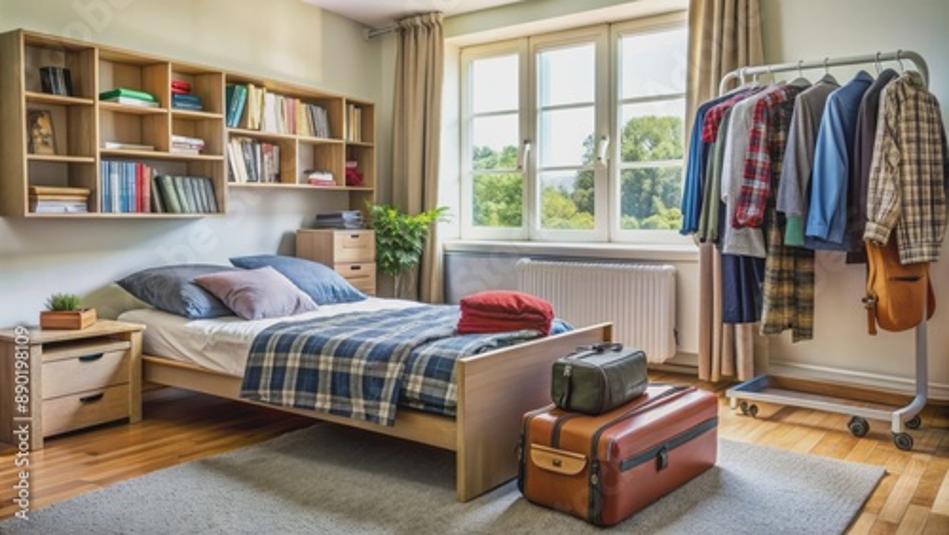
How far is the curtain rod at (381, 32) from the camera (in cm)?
558.4
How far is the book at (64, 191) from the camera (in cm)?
355.5
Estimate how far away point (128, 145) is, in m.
3.87
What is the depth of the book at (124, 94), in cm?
379.9
